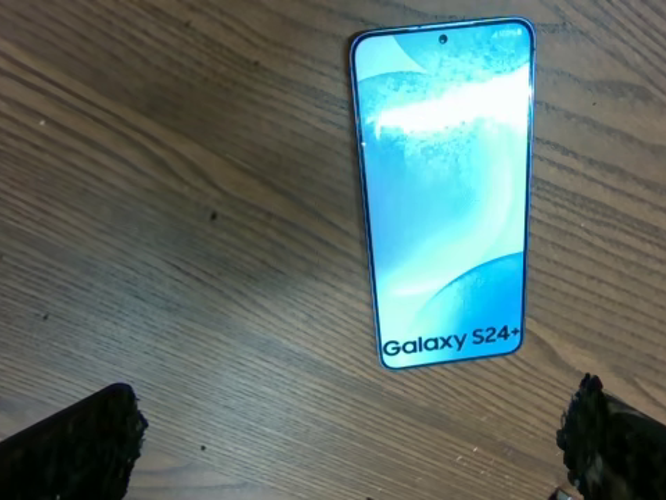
the spot at (385, 399) behind the spot at (92, 232) (depth) ... 3.9 cm
d(the spot at (46, 167), the spot at (385, 399)) ... 19.5 cm
point-to-point distance the spot at (92, 232)–the spot at (232, 42) ... 10.3 cm
